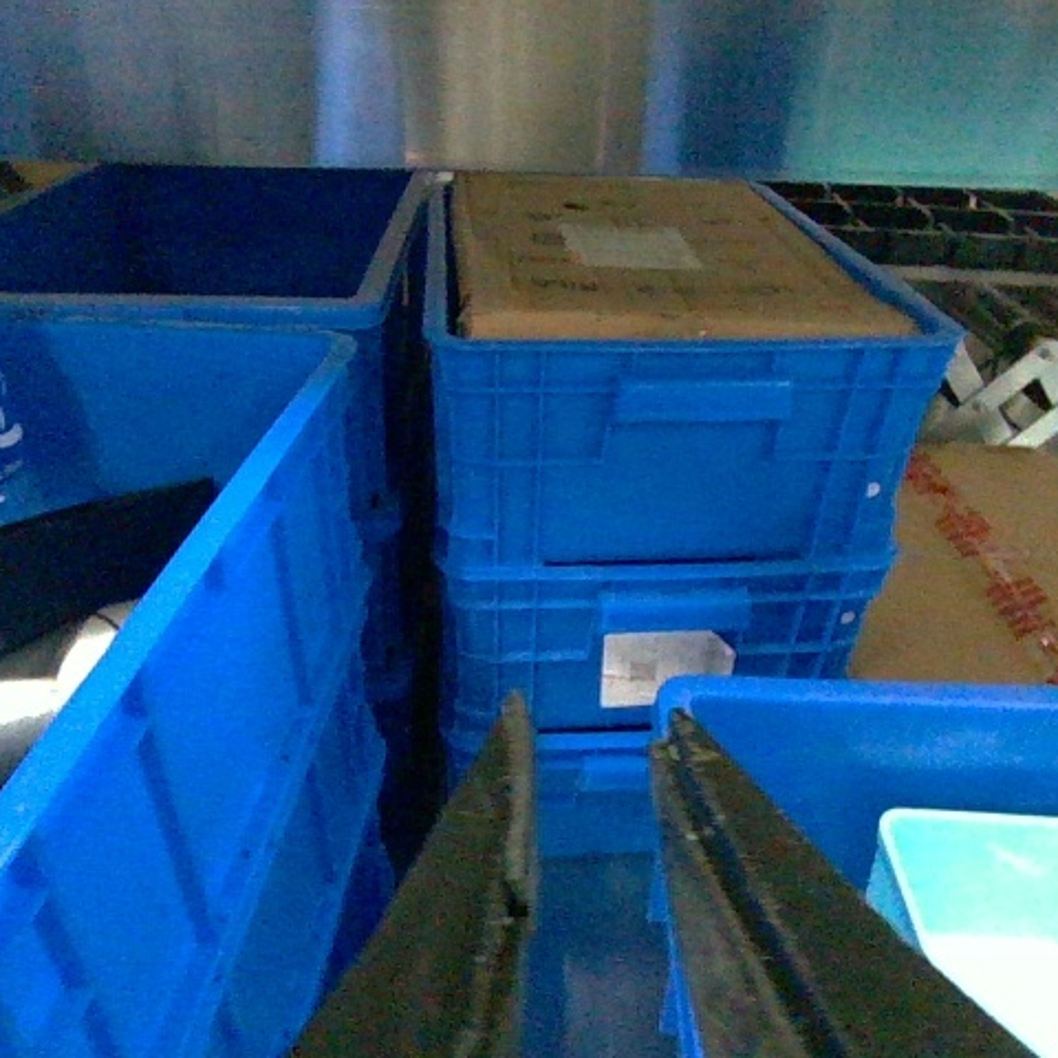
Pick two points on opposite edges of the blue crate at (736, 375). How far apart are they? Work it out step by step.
Physical span ≈ 30.6 cm
Edge pixels: (436, 381), (943, 371)
Span in the image = √((943 - 436)² + (381 - 371)²) = 507 px
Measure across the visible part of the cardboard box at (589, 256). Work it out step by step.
Physical span ≈ 28.3 cm
Edge pixels: (457, 256), (827, 256)
Span in the image = 827 - 457 = 370 px
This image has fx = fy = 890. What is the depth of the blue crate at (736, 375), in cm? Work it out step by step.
Depth = focal length · physical span / span in the image = 890 · 30.6 / 507 = 53.7 cm
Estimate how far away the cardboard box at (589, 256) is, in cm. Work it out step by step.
Depth = focal length · physical span / span in the image = 890 · 28.3 / 370 = 68.1 cm
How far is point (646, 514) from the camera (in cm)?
57.1
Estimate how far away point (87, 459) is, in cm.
58.0
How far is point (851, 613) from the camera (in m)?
0.63
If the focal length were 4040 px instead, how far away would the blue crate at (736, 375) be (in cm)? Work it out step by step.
Depth = focal length · physical span / span in the image = 4040 · 30.6 / 507 = 243.8 cm
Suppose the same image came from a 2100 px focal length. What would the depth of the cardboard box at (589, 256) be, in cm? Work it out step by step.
Depth = focal length · physical span / span in the image = 2100 · 28.3 / 370 = 160.6 cm
